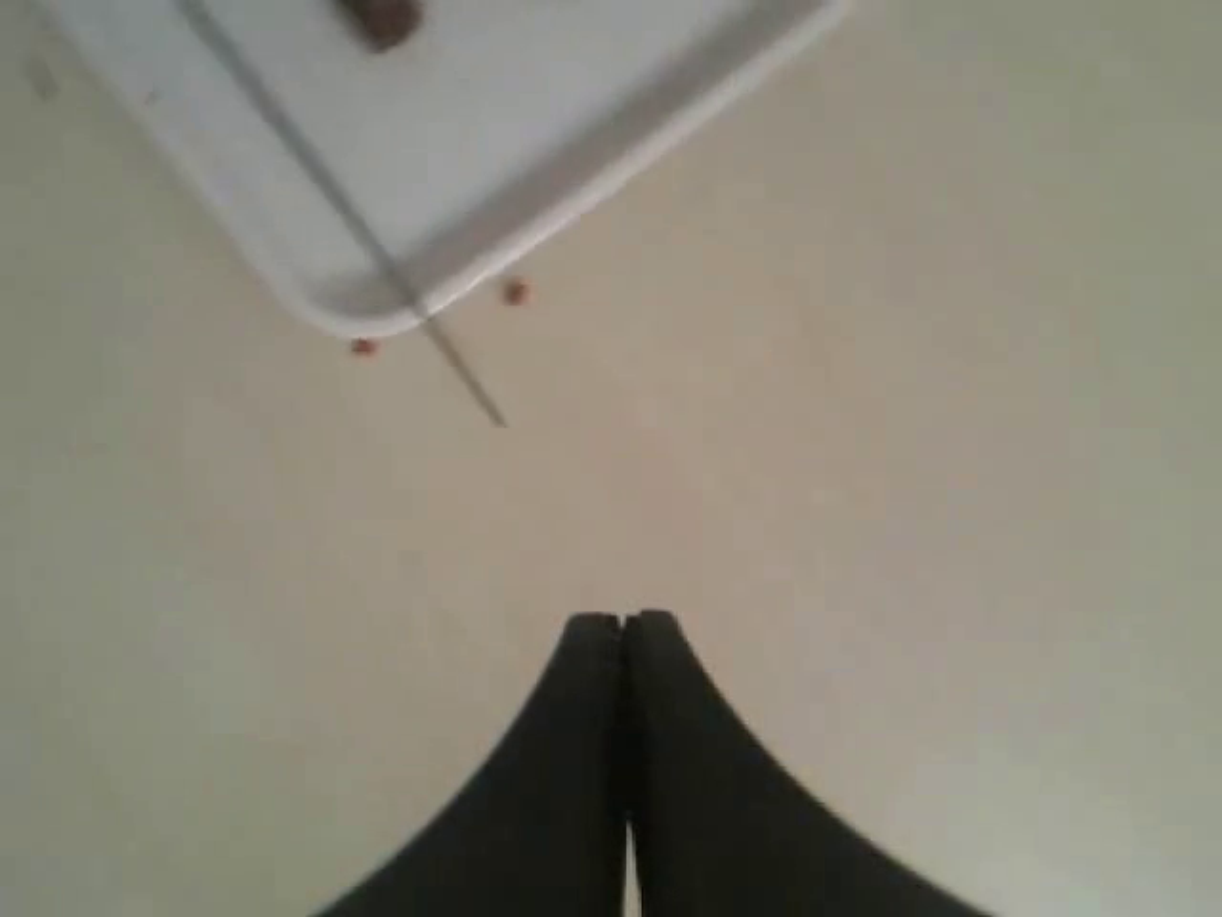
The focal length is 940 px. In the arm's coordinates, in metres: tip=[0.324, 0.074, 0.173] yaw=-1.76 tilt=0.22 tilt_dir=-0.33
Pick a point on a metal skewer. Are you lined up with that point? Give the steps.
Metal skewer: at (354, 224)
Where the gripper would land: (583, 445)
Error right in the image ~ -0.073 m
Error up in the image ~ 0.067 m
Image right, in the arm's axes = (cos(yaw), sin(yaw)) = (cos(-1.76), sin(-1.76)) = (-0.188, -0.982)
Image up, in the arm's axes = (-sin(yaw), cos(yaw)) = (0.982, -0.188)
Move = error right * image right + error up * image up = -0.073 * (-0.188, -0.982) + 0.067 * (0.982, -0.188) = (0.080, 0.059) m
Target = tip + move = (0.324, 0.074) + (0.080, 0.059) = (0.404, 0.133) m
Distance to move = sqrt(0.080**2 + 0.059**2) = 0.099 m
Lined up (within 0.02 m)? 0.099 >= 0.02, so no
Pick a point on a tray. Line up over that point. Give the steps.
Tray: at (472, 138)
Where the gripper would land: (583, 445)
Error right in the image ~ -0.037 m
Error up in the image ~ 0.096 m
Image right, in the arm's axes = (cos(yaw), sin(yaw)) = (cos(-1.76), sin(-1.76)) = (-0.188, -0.982)
Image up, in the arm's axes = (-sin(yaw), cos(yaw)) = (0.982, -0.188)
Move = error right * image right + error up * image up = -0.037 * (-0.188, -0.982) + 0.096 * (0.982, -0.188) = (0.101, 0.018) m
Target = tip + move = (0.324, 0.074) + (0.101, 0.018) = (0.425, 0.092) m
Distance to move = sqrt(0.101**2 + 0.018**2) = 0.103 m
Lined up already (within 0.02 m)? 0.103 >= 0.02, so no
